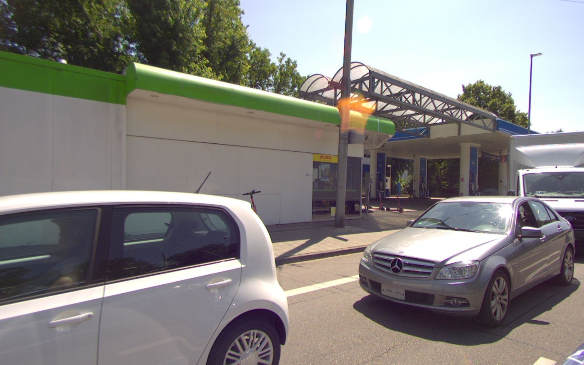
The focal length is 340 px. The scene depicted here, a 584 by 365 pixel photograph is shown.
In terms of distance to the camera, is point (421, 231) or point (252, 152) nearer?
point (421, 231)

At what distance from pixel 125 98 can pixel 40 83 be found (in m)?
1.68

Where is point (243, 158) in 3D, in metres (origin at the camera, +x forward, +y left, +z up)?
(10.62, 1.48, 0.72)

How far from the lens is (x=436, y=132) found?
23.8 m

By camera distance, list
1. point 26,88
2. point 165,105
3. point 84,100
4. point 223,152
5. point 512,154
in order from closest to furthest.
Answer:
point 26,88, point 84,100, point 165,105, point 223,152, point 512,154

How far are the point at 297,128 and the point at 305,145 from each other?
2.11 feet

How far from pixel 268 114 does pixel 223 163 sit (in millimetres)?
1968

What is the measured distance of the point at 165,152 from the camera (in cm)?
917

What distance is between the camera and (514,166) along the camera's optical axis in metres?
11.0

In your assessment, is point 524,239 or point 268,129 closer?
point 524,239

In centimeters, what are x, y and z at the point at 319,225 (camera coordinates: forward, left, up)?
(1147, -94, -139)

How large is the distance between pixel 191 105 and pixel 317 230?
16.7 feet

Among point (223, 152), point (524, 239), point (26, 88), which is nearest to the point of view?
point (524, 239)

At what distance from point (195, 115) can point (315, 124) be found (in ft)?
14.2

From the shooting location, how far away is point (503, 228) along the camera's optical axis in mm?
5145

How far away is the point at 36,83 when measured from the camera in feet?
24.0

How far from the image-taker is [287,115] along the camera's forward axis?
34.0 ft

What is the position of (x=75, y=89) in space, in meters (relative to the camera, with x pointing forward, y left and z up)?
(7.74, 4.74, 1.95)

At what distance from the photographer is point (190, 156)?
31.4ft

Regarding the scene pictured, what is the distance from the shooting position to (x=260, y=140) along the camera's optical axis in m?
10.9

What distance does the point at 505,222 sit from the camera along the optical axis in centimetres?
517

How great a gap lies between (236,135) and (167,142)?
203 cm

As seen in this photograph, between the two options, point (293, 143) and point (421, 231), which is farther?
point (293, 143)
